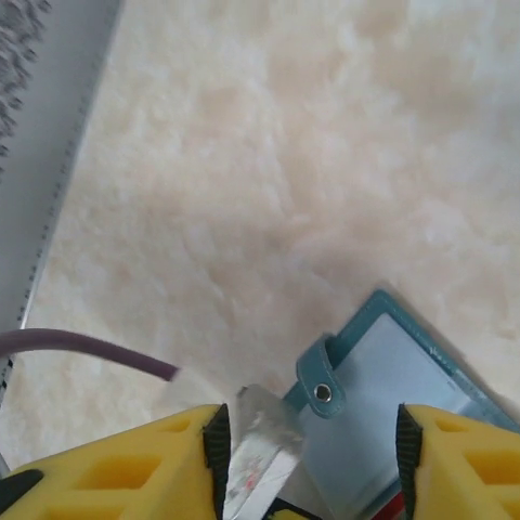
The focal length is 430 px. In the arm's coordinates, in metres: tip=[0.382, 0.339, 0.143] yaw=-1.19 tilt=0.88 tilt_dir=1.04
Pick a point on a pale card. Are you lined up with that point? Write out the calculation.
Pale card: pixel (258, 460)
Spot straight below the gripper: (480, 386)
Gap right in the image ≈ -0.060 m
Gap up in the image ≈ -0.023 m
Image right, in the arm's axes = (cos(yaw), sin(yaw)) = (cos(-1.19), sin(-1.19)) = (0.372, -0.928)
Image up, in the arm's axes = (-sin(yaw), cos(yaw)) = (0.928, 0.372)
Move = gap right × image right + gap up × image up = -0.060 × (0.372, -0.928) + (-0.023) × (0.928, 0.372) = (-0.044, 0.047) m
Goal = tip + move = (0.382, 0.339) + (-0.044, 0.047) = (0.338, 0.386) m
Distance to move = √((-0.044)² + 0.047²) = 0.064 m
Lined up (within 0.02 m)? 0.064 ≥ 0.02, so no
